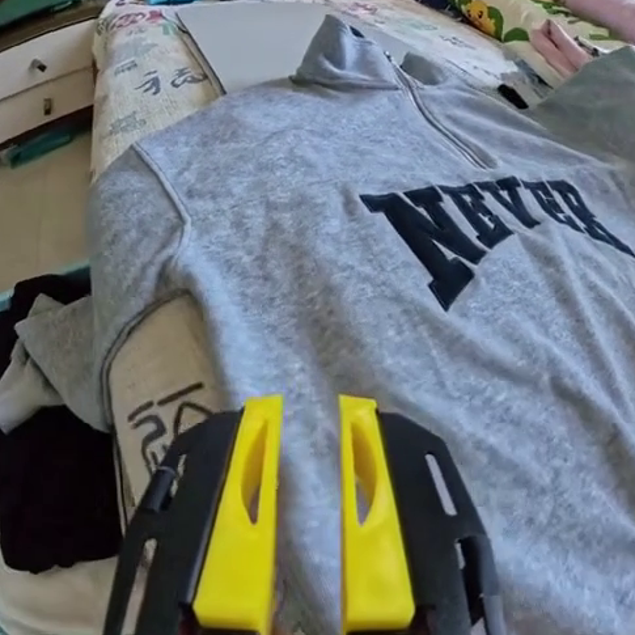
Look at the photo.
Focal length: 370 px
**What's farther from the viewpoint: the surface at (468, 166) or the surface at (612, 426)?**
Depth comparison of the surface at (468, 166) and the surface at (612, 426): the farther is the surface at (468, 166).

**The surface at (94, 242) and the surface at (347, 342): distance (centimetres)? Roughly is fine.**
The vector from the surface at (94, 242) to the surface at (347, 342) has a length of 27 centimetres.

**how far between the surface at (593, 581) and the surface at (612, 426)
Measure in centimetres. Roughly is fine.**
In the real scene, the surface at (593, 581) and the surface at (612, 426) are separated by 12 centimetres, point to point.

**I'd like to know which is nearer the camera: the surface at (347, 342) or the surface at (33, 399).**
Out of the surface at (347, 342) and the surface at (33, 399), closest to the camera is the surface at (347, 342).

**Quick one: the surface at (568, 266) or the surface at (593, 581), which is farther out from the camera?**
Between the surface at (593, 581) and the surface at (568, 266), the more distant from the lens is the surface at (568, 266).

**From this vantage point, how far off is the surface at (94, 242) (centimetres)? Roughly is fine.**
The surface at (94, 242) has a depth from the camera of 32 centimetres.

